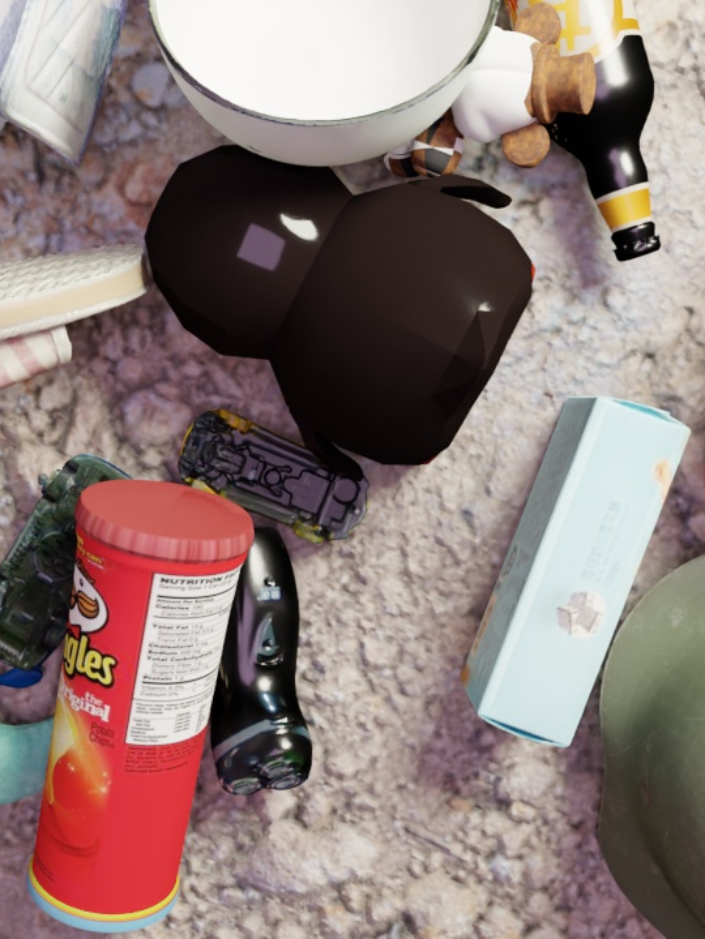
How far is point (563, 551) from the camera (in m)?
0.590
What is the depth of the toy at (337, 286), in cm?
57.8
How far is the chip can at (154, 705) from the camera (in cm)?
60.5
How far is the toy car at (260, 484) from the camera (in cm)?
64.2
